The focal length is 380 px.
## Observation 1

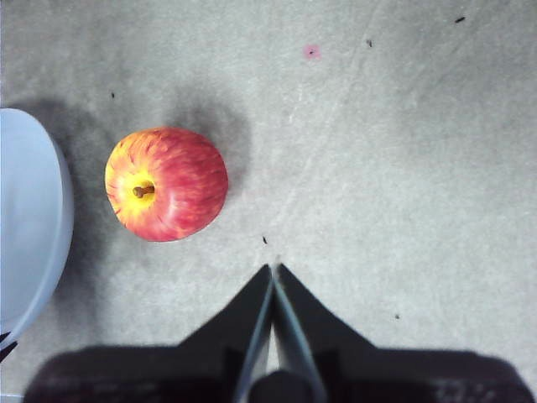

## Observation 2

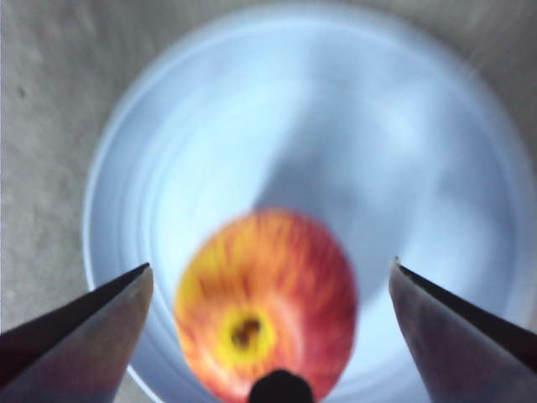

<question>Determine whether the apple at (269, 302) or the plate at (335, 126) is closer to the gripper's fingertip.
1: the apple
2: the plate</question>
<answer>1</answer>
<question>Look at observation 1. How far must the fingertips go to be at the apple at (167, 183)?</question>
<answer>5 inches</answer>
